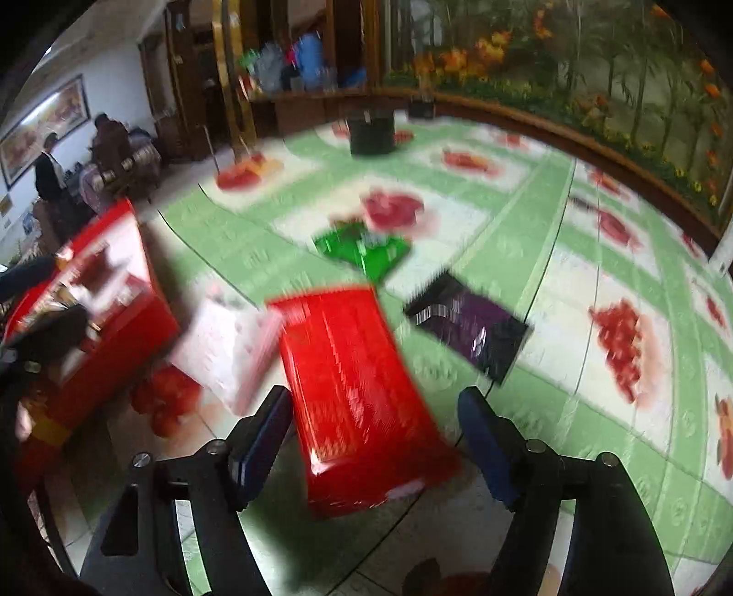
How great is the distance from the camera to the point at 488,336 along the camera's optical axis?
132 millimetres

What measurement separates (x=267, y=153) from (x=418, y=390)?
0.35 metres

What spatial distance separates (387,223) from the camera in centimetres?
21.2

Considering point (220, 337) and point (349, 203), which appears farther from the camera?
point (349, 203)

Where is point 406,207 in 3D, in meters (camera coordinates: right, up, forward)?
(0.028, 0.093, 0.228)

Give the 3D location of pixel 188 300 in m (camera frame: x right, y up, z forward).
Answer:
(-0.130, 0.011, 0.167)

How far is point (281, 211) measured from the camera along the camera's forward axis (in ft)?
0.76

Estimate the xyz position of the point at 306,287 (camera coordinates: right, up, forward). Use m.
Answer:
(-0.042, 0.017, 0.170)

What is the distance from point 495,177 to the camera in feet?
0.92

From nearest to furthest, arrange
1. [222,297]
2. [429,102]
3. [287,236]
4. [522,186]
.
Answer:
[222,297] → [287,236] → [522,186] → [429,102]

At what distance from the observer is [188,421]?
0.373ft

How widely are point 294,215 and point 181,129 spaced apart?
149.47 inches

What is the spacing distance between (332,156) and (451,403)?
0.33 m

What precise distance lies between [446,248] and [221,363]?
160 mm

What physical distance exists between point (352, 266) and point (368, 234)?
0.02m

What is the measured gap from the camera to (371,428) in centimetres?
10.3

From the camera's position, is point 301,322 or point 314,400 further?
point 301,322

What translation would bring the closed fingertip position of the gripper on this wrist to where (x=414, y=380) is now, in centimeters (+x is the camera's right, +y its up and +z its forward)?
(1.8, 0.6, 0.1)

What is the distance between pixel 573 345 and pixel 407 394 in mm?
109

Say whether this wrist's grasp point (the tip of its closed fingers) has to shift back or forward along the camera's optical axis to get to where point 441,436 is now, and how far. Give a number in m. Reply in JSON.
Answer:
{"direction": "back", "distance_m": 0.022}

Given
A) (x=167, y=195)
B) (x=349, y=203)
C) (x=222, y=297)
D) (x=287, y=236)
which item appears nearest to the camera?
(x=222, y=297)

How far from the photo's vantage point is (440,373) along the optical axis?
0.434 ft

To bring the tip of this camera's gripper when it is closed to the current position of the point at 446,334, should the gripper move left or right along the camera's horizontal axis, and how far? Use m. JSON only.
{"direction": "right", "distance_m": 0.035}

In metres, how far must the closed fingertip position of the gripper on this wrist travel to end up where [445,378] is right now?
0.03

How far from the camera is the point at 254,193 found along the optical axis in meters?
0.26

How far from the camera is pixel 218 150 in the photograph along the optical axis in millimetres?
2758

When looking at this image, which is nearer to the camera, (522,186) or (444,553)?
(444,553)
